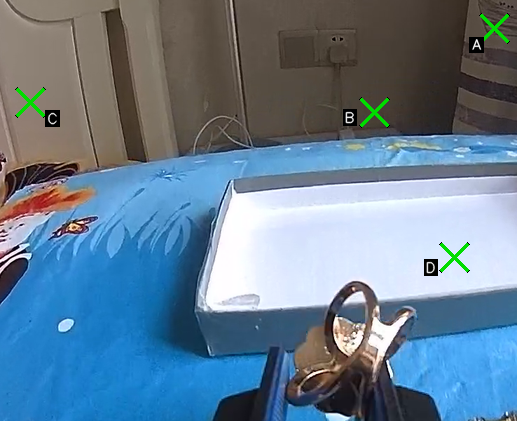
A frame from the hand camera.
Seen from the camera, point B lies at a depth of 98cm.
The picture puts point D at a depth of 28cm.
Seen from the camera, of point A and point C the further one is point C.
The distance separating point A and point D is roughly 56cm.
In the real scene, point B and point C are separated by 84cm, point to point.
